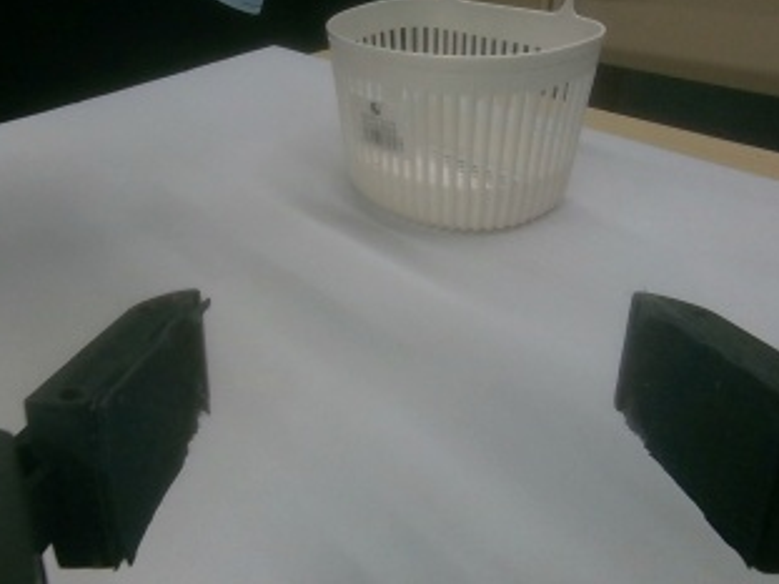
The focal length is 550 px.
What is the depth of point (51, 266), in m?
0.322
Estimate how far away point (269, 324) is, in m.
0.271
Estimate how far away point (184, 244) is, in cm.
33.1
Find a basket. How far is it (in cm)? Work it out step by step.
Pixel: (464, 111)
Edges: (339, 106), (587, 106)
Span in pixels = 587 - 339 = 248 px
Real span: about 14.3 cm
Distance = focal length * real span / span in pixels = 550 * 14.3 / 248 = 31.7 cm
